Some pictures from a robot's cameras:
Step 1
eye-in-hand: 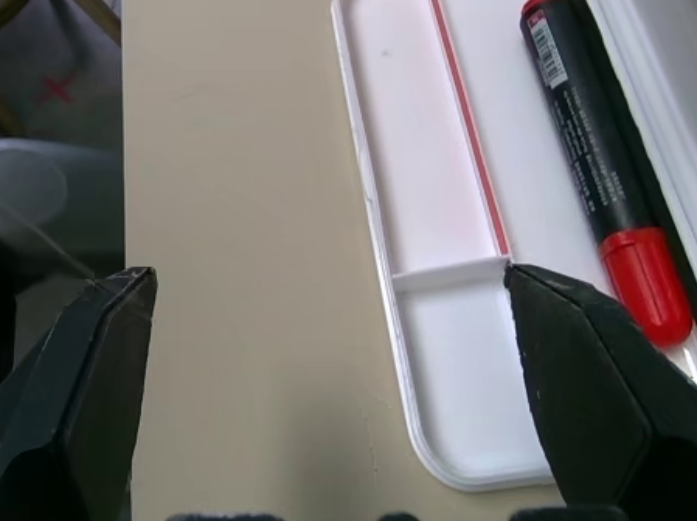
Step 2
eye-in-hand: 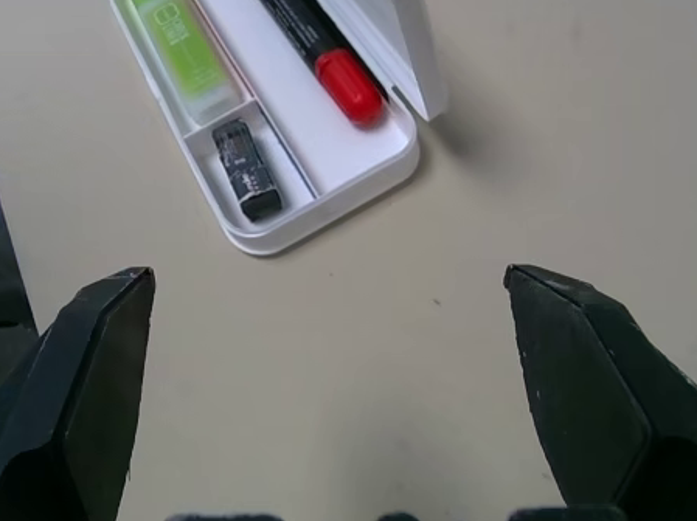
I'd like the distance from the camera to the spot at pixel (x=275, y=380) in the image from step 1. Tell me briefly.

19.4 cm, roughly.

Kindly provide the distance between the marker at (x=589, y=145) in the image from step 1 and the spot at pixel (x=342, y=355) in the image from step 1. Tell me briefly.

My estimate is 10.1 cm.

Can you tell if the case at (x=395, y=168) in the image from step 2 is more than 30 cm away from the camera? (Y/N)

N

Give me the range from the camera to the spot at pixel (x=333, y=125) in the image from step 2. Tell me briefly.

That's 25.6 cm.

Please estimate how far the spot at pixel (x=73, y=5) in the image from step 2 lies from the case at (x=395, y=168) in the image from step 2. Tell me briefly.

I get 21.7 cm.

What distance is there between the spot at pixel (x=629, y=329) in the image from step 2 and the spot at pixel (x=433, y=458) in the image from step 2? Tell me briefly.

11.7 cm

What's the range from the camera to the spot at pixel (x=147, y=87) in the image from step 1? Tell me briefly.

The depth is 24.2 cm.

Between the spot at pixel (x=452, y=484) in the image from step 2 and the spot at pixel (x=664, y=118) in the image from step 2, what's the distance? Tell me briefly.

approx 15.6 cm

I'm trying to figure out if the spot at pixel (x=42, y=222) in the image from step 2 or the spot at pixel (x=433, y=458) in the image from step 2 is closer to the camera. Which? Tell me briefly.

The nearer one is the spot at pixel (x=433, y=458) in the image from step 2.

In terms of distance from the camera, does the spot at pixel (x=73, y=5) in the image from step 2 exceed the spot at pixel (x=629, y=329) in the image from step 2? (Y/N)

Y

